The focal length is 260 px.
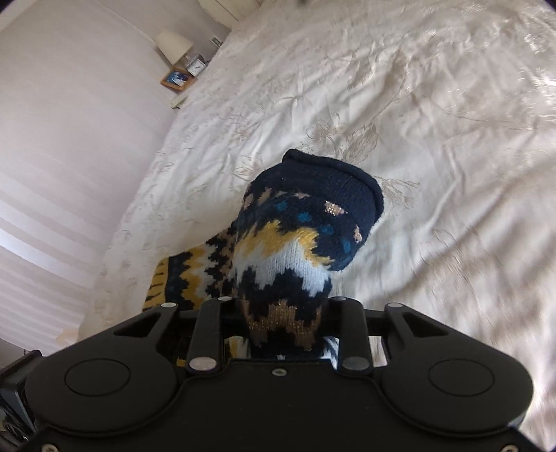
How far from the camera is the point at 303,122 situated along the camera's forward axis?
0.355m

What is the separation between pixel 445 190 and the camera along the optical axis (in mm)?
193

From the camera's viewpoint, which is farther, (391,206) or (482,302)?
(391,206)

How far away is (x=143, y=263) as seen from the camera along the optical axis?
1.429 feet

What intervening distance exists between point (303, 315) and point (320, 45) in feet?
1.715

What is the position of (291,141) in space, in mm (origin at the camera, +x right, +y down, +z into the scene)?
(13, -128, 355)

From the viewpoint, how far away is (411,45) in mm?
273

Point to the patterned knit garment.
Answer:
[298,250]

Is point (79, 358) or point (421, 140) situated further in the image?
point (421, 140)

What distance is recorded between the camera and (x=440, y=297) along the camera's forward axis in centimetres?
16.9

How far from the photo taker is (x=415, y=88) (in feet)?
0.809

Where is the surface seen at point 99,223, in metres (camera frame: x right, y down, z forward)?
(-0.858, -0.040, 1.007)

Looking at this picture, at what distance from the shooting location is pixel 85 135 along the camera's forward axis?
920mm

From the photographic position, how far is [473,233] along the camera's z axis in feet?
0.550

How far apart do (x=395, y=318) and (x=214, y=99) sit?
26.26 inches

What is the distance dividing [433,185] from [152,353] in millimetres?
235

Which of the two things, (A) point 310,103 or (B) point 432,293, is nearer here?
(B) point 432,293

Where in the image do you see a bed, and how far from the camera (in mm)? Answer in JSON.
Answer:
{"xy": [434, 121], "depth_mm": 219}

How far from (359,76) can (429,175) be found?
208 millimetres
